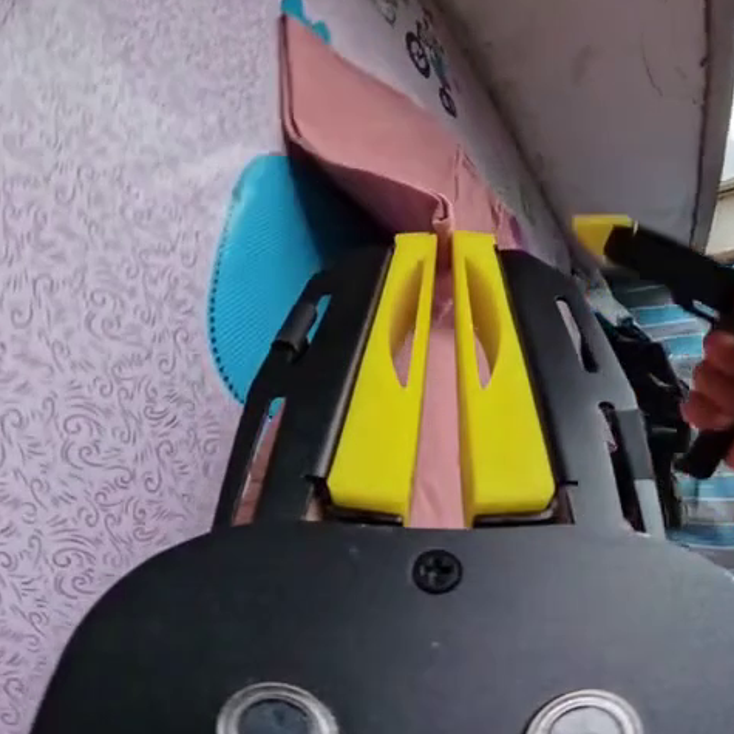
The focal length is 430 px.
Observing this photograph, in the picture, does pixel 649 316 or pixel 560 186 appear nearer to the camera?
pixel 560 186

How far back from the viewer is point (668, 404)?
96.3 centimetres

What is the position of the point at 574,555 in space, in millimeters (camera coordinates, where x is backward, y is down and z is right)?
(-54, 28, 27)

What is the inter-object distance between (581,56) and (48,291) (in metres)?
0.758

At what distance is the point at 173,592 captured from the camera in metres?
0.056

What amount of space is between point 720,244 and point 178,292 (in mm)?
1786

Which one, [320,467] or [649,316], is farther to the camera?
[649,316]

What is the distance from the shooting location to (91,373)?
0.139 meters

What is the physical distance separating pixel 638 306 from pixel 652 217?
48.4 cm

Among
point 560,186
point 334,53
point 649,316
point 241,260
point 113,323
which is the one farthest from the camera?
point 649,316

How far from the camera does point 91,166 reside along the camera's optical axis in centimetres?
13.5

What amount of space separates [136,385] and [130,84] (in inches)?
4.85

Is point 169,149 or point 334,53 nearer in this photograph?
point 169,149

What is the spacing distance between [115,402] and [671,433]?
110.7 centimetres

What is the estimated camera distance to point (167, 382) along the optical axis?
164mm

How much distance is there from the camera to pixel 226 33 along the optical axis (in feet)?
0.609

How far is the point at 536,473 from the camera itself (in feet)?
0.228

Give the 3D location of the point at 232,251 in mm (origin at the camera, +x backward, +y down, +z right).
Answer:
(-194, -51, -64)

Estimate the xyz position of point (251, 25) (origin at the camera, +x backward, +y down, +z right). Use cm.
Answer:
(-20.0, -19.4, -7.7)

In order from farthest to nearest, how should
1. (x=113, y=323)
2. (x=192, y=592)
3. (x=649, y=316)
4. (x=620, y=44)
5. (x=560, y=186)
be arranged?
(x=649, y=316) → (x=560, y=186) → (x=620, y=44) → (x=113, y=323) → (x=192, y=592)

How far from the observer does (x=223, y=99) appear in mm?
188

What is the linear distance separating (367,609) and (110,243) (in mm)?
150

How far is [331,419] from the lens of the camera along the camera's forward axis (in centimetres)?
8.0
